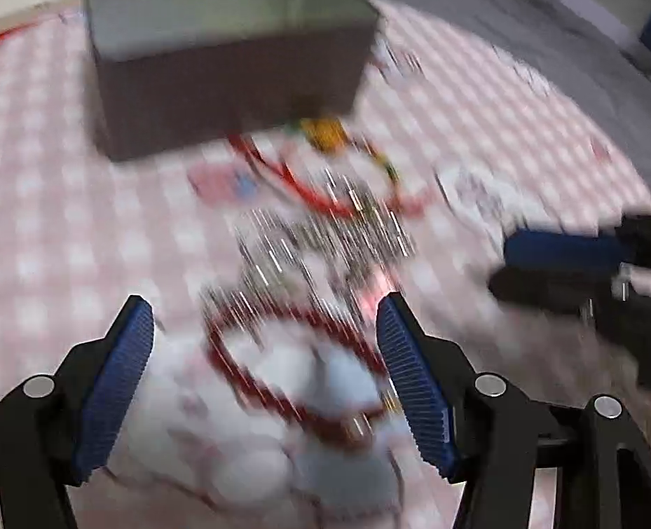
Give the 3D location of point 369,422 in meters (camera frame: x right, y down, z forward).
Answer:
(0.018, 0.060, 0.158)

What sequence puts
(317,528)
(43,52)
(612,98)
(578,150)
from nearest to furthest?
(317,528) → (43,52) → (578,150) → (612,98)

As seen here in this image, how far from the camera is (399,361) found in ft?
0.35

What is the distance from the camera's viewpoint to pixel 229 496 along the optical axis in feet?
0.43

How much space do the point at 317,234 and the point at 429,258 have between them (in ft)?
0.18

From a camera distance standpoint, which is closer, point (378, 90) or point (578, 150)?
point (378, 90)

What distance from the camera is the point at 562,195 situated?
0.25 m

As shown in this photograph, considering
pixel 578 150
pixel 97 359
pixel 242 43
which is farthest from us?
pixel 578 150

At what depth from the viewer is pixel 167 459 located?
13.3 centimetres

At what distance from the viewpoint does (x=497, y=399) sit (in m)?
0.08

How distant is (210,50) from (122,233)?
0.284 ft

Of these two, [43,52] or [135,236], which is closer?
[135,236]

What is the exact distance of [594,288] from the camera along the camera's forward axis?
0.13 metres

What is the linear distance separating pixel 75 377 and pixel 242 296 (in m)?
0.10

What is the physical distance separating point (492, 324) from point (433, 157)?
0.336 feet

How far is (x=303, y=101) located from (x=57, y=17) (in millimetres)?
213

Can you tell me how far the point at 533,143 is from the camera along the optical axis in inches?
10.82

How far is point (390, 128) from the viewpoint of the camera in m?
0.24

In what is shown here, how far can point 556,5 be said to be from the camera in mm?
990

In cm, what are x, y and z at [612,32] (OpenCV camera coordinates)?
(105.8, -73.6, 111.7)

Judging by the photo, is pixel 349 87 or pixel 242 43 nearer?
pixel 242 43

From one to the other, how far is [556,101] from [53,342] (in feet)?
1.29

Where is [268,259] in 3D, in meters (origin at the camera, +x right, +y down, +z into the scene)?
(-0.024, -0.002, 0.183)
